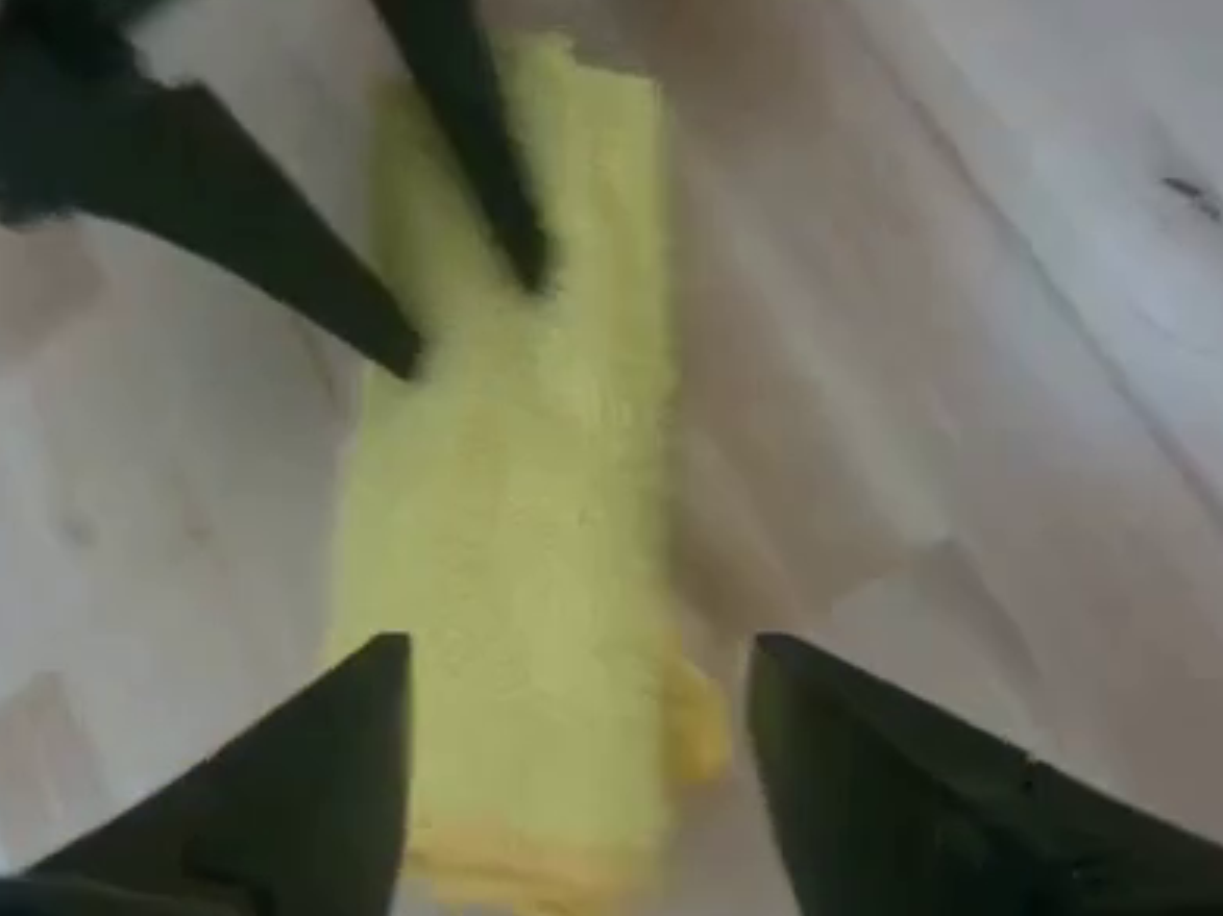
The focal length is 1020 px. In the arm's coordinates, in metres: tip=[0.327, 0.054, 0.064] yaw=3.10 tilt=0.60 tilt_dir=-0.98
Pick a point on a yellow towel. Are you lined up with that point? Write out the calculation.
Yellow towel: at (505, 489)
Going straight down, the gripper lands at: (709, 646)
Gap right in the picture ≈ -0.034 m
Gap up in the picture ≈ 0.029 m
Picture right, in the arm's axes = (cos(yaw), sin(yaw)) = (cos(3.10), sin(3.10)) = (-0.999, 0.042)
Picture up, in the arm's axes = (-sin(yaw), cos(yaw)) = (-0.042, -0.999)
Move = gap right × picture right + gap up × picture up = -0.034 × (-0.999, 0.042) + 0.029 × (-0.042, -0.999) = (0.033, -0.030) m
New position = tip + move = (0.327, 0.054) + (0.033, -0.030) = (0.360, 0.024) m
Distance to move = √(0.033² + (-0.030)²) = 0.045 m
Lined up (within 0.02 m)? 0.045 ≥ 0.02, so no
